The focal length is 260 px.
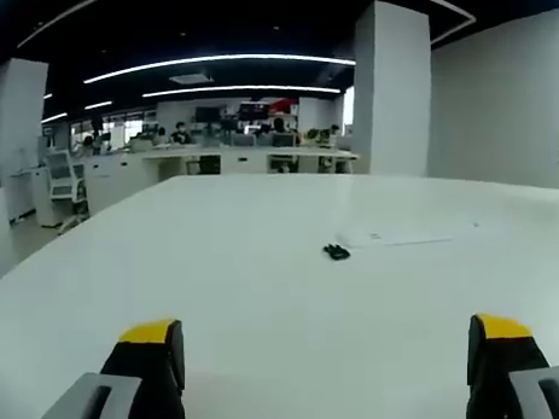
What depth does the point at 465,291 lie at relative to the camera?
0.175 meters

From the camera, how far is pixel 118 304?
0.177m

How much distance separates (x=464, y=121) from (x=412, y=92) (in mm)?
743

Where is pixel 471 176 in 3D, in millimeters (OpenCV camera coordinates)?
(2149, -366, 2280)

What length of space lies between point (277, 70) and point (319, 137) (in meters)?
1.918

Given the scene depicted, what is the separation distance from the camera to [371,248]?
0.921 feet

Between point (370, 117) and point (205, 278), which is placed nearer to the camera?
point (205, 278)

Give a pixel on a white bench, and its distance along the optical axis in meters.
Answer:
[283,298], 0.197 meters

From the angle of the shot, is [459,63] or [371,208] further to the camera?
[459,63]

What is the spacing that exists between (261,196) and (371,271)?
345 millimetres

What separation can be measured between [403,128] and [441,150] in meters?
0.815

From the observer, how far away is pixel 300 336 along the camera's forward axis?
6.10 inches

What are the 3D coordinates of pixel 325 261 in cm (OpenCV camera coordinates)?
(4.6, 5.3, 25.6)

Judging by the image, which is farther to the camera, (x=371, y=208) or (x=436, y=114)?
(x=436, y=114)

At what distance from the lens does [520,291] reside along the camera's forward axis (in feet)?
0.496

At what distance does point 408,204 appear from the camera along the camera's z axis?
0.461 metres

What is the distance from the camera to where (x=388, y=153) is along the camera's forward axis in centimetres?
256.7

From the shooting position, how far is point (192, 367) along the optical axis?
0.126 meters
